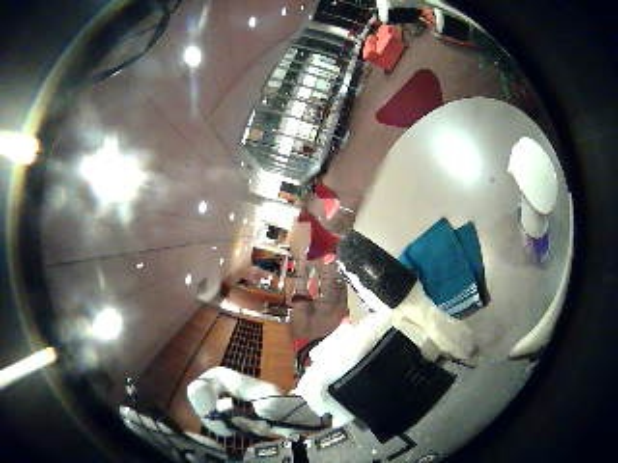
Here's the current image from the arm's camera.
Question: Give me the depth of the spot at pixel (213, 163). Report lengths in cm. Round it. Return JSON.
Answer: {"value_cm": 281}

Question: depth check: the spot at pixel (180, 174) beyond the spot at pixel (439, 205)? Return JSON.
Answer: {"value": true}

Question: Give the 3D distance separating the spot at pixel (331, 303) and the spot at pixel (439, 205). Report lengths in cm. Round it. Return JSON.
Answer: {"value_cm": 252}

